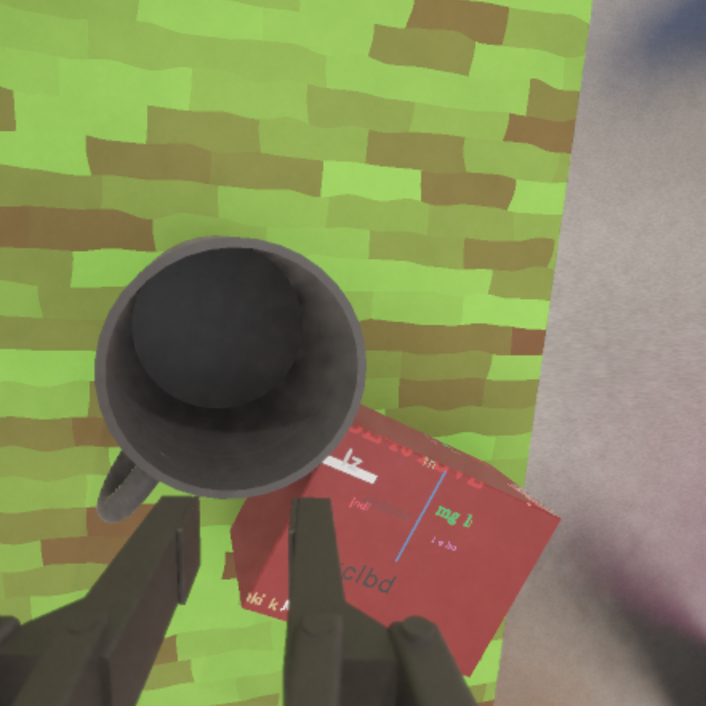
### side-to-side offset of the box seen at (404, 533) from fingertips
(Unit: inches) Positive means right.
+2.1

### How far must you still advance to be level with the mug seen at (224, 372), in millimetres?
133

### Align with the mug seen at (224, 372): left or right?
left

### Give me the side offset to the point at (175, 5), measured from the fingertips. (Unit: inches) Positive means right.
-1.7

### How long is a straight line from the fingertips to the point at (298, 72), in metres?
0.204

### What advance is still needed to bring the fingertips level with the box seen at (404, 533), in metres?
0.094

